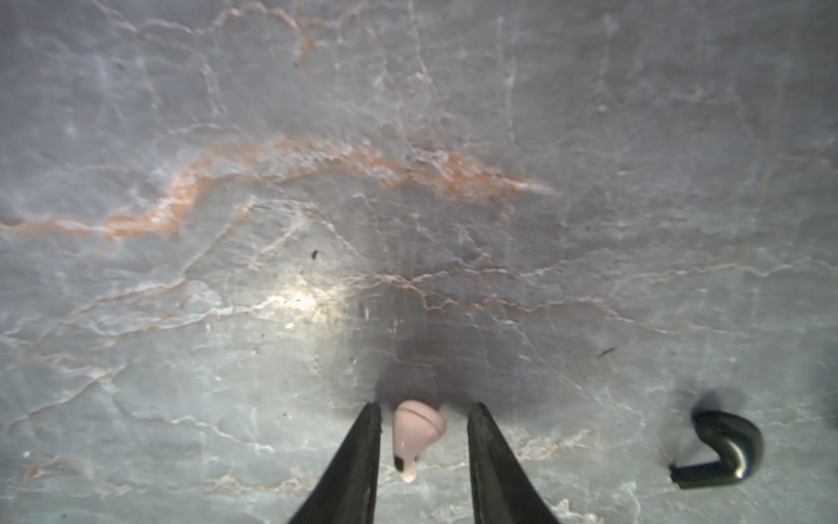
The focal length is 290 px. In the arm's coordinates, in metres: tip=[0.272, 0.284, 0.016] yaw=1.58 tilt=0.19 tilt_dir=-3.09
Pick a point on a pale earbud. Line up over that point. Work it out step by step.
Pale earbud: at (420, 426)
Spot straight below the gripper: (420, 417)
Offset right in the image ≈ 0.000 m
Offset up in the image ≈ -0.003 m
Image right, in the arm's axes = (cos(yaw), sin(yaw)) = (cos(1.58), sin(1.58)) = (-0.009, 1.000)
Image up, in the arm's axes = (-sin(yaw), cos(yaw)) = (-1.000, -0.009)
Move = offset right · image right + offset up · image up = 0.000 · (-0.009, 1.000) + (-0.003) · (-1.000, -0.009) = (0.003, 0.000) m
New position = tip + move = (0.272, 0.284) + (0.003, 0.000) = (0.275, 0.284) m
Length of the move = √(0.003² + 0.000²) = 0.003 m
Lined up already (within 0.02 m)? 0.003 < 0.02, so yes
